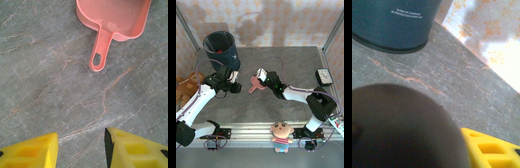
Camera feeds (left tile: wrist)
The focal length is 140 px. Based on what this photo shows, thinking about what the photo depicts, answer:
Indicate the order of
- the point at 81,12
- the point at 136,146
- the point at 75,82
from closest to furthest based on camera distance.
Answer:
1. the point at 136,146
2. the point at 81,12
3. the point at 75,82

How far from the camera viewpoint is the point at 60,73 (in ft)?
0.82

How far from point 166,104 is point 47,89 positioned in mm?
265

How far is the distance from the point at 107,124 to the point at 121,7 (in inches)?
9.31

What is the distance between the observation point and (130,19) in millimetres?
283

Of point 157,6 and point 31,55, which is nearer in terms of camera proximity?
point 31,55

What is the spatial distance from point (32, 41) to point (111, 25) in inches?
6.08

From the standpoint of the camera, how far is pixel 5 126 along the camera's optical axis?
22.8 cm

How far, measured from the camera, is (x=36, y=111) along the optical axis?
0.24 meters

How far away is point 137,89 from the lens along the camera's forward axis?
0.965ft

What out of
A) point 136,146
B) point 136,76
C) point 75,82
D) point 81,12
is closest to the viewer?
point 136,146

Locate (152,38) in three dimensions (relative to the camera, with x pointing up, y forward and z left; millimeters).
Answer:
(99, 300, -147)

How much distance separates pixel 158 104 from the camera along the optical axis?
1.013ft

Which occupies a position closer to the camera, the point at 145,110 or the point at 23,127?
the point at 23,127

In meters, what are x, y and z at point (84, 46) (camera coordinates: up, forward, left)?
(0.071, 0.261, -0.001)

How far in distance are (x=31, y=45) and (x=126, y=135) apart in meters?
0.22

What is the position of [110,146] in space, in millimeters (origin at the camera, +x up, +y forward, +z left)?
(-35, 76, -14)

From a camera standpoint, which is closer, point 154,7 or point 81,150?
point 81,150

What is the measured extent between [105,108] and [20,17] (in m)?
0.23

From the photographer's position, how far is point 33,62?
0.24m

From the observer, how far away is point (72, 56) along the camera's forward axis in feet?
0.84

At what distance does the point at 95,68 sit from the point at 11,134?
181mm

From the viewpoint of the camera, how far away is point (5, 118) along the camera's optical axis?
0.746 ft
